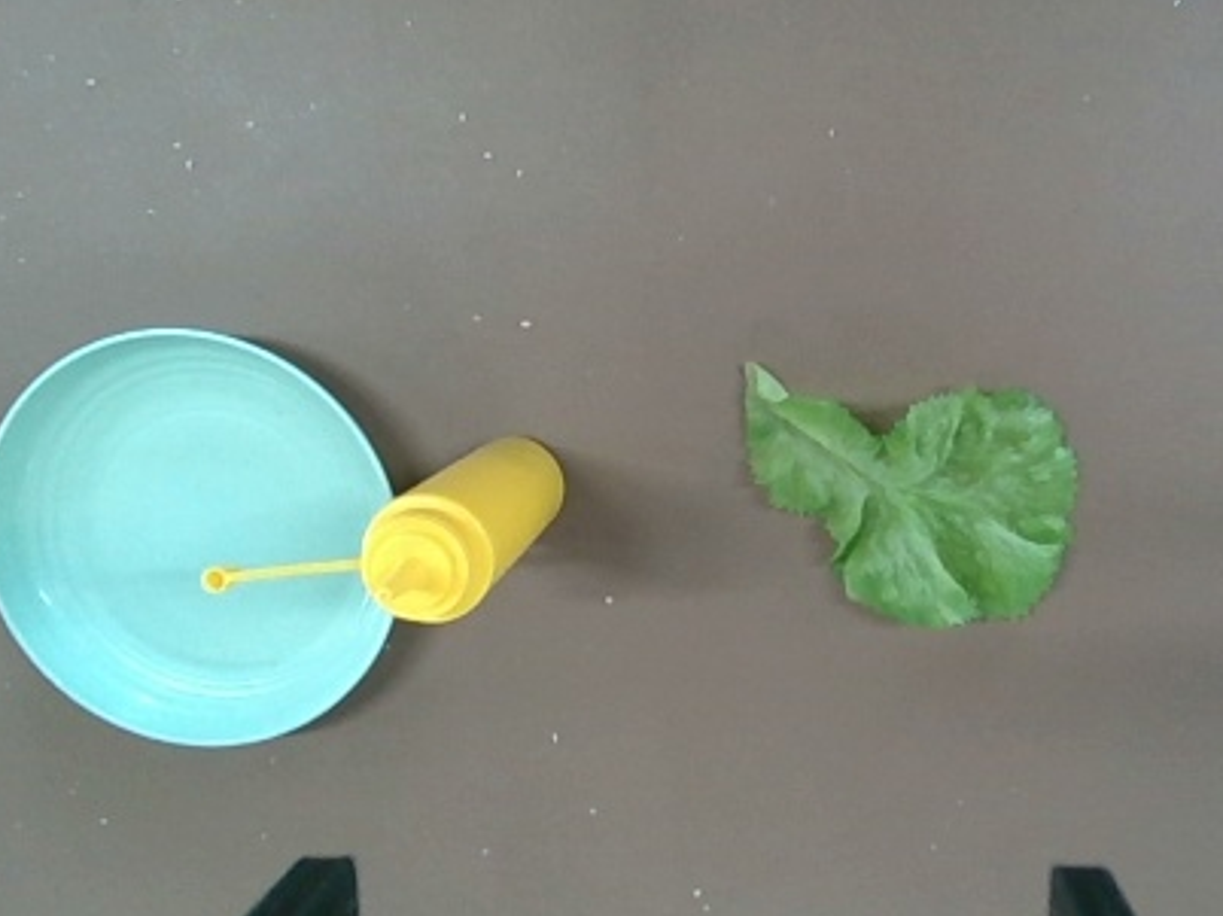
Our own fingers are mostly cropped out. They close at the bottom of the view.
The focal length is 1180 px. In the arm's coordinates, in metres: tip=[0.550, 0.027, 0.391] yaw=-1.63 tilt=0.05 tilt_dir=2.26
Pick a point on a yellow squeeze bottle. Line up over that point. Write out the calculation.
Yellow squeeze bottle: at (451, 537)
Spot straight below the gripper: (789, 470)
Error right in the picture ≈ -0.112 m
Error up in the picture ≈ -0.001 m
Picture right, in the arm's axes = (cos(yaw), sin(yaw)) = (cos(-1.63), sin(-1.63)) = (-0.059, -0.998)
Picture up, in the arm's axes = (-sin(yaw), cos(yaw)) = (0.998, -0.059)
Move = error right × picture right + error up × picture up = -0.112 × (-0.059, -0.998) + (-0.001) × (0.998, -0.059) = (0.006, 0.112) m
Target = tip + move = (0.550, 0.027) + (0.006, 0.112) = (0.556, 0.139) m
Distance to move = √(0.006² + 0.112²) = 0.112 m
Lined up before moving (within 0.02 m)? 0.112 ≥ 0.02, so no
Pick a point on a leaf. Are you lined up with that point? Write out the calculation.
Leaf: at (944, 506)
Spot straight below the gripper: (789, 470)
Error right in the picture ≈ 0.071 m
Error up in the picture ≈ -0.017 m
Picture right, in the arm's axes = (cos(yaw), sin(yaw)) = (cos(-1.63), sin(-1.63)) = (-0.059, -0.998)
Picture up, in the arm's axes = (-sin(yaw), cos(yaw)) = (0.998, -0.059)
Move = error right × picture right + error up × picture up = 0.071 × (-0.059, -0.998) + (-0.017) × (0.998, -0.059) = (-0.021, -0.070) m
Target = tip + move = (0.550, 0.027) + (-0.021, -0.070) = (0.529, -0.043) m
Distance to move = √((-0.021)² + (-0.070)²) = 0.073 m
Lined up (within 0.02 m)? 0.073 ≥ 0.02, so no
